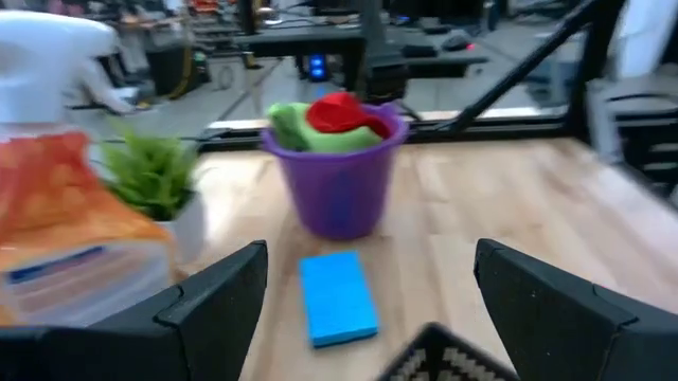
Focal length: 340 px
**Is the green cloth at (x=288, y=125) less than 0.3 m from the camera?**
Nope

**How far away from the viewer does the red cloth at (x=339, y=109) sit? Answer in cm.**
The red cloth at (x=339, y=109) appears at a camera distance of 38.6 cm.

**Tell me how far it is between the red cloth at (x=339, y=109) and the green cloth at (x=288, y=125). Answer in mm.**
As the crow flies, the red cloth at (x=339, y=109) to the green cloth at (x=288, y=125) is 61 mm.

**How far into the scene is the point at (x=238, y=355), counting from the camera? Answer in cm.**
Looking through the camera, the point at (x=238, y=355) is about 8.5 cm away.

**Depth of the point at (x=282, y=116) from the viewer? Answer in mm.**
The distance between the lens and the point at (x=282, y=116) is 390 mm.

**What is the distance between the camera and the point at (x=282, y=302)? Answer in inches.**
Along the camera's viewing axis, the point at (x=282, y=302) is 13.8 in out.

